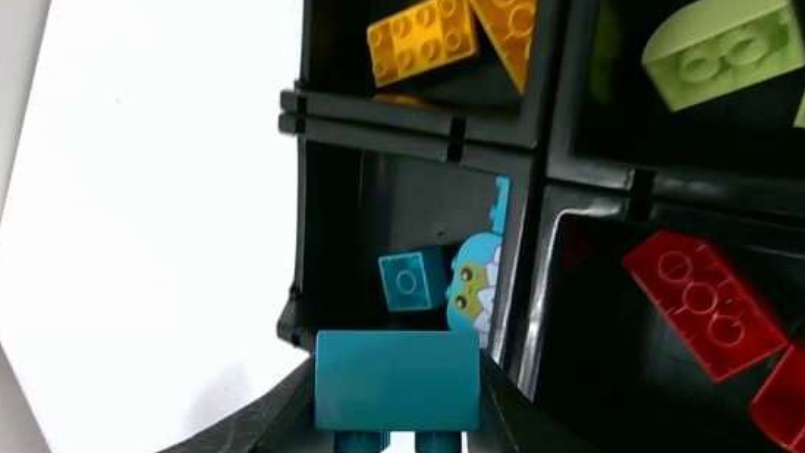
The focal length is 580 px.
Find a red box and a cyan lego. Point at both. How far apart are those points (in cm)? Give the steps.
Red box: at (716, 312), depth ≈ 23.0 cm
Cyan lego: at (380, 380), depth ≈ 11.5 cm
Difference in the image plane ≈ 12.6 cm
Depth difference = 23.0 − 11.5 = 11.5 cm
Straight-line distance = √(difference in the image plane² + depth difference²) = √(12.6² + 11.5²) = 17.1 cm
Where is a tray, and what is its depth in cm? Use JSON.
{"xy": [732, 151], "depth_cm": 23.1}
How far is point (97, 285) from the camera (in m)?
0.62
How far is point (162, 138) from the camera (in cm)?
49.0
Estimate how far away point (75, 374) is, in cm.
71.3
